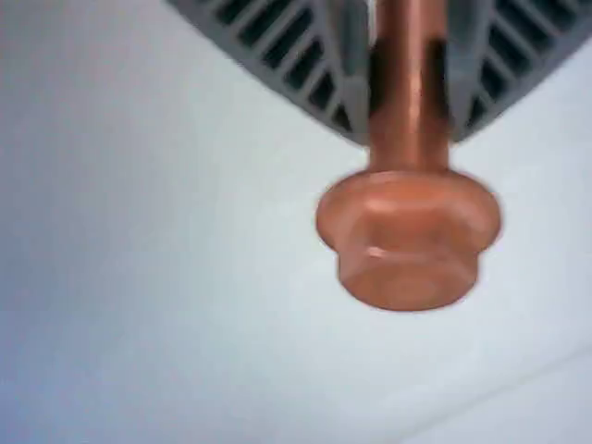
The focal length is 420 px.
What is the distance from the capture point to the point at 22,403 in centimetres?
28.3

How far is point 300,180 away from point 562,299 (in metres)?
0.193

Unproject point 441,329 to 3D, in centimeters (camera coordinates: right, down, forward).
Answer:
(9.7, 7.1, 27.8)

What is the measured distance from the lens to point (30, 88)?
32.8 cm

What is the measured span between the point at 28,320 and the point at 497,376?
0.320 m

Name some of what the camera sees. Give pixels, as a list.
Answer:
- copper bolt (408, 237)

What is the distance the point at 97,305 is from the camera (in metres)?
0.293

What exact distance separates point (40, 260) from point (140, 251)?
0.073 metres

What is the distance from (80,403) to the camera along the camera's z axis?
0.282m

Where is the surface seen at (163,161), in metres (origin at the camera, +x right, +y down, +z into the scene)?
(-0.098, -0.045, 0.310)

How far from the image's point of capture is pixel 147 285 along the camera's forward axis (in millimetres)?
295

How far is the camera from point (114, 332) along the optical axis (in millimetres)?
289

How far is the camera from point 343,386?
0.902 ft

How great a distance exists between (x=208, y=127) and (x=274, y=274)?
0.120 metres

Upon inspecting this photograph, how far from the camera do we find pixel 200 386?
280 millimetres
